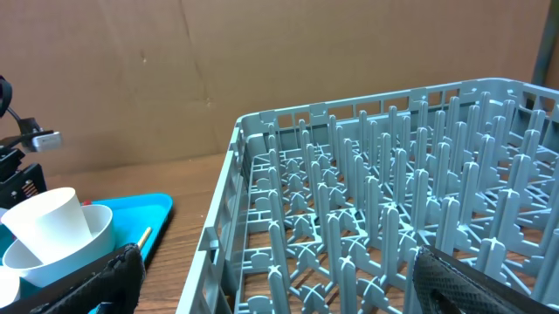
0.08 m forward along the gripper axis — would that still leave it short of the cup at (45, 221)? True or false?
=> true
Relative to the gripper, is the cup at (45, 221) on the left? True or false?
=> true
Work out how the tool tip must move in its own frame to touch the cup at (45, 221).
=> left by 0.273 m, down by 0.136 m, forward by 0.193 m
